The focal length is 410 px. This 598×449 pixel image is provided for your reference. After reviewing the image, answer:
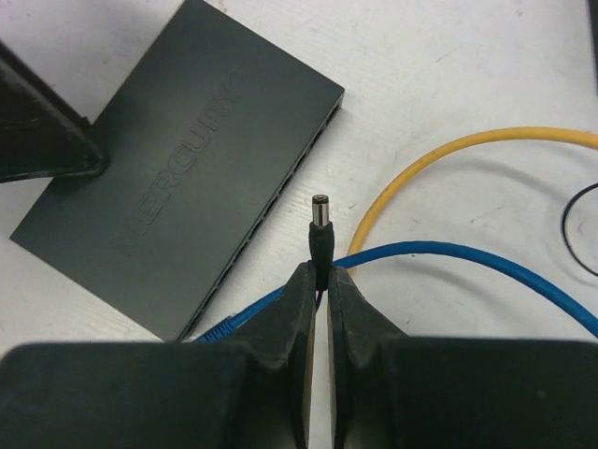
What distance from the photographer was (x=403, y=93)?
0.239 m

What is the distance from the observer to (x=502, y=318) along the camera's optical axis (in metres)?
0.223

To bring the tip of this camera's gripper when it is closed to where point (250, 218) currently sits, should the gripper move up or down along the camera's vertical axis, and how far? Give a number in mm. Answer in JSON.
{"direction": "up", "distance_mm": 21}

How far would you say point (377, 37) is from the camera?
24.3 cm

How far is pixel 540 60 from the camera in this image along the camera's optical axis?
23.8 centimetres

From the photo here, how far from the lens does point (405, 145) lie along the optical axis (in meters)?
0.235

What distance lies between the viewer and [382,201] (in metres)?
0.222

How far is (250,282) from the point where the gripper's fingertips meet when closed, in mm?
89

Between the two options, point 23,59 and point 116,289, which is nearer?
point 116,289

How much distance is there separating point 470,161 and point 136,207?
188 millimetres

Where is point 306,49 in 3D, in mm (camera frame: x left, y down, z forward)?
(-5, -105, 243)

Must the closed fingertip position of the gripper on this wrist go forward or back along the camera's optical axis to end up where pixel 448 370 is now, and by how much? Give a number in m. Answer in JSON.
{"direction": "back", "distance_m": 0.118}

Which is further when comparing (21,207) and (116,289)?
(21,207)

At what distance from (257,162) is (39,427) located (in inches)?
7.59

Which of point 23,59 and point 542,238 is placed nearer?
point 542,238

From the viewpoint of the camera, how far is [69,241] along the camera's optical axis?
21.3 centimetres

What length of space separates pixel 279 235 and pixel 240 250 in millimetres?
24

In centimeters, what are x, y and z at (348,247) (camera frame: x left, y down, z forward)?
(-2.8, 1.3, 23.0)

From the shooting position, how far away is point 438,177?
0.233 meters

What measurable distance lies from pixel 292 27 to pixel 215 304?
16.9 centimetres

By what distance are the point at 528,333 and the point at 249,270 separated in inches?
6.43

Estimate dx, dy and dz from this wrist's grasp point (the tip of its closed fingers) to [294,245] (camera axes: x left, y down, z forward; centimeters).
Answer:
(1.0, -0.6, 8.2)

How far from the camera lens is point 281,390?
0.190 feet

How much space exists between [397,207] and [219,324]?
0.387ft

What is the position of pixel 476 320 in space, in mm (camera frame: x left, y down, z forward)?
(-101, 55, 223)
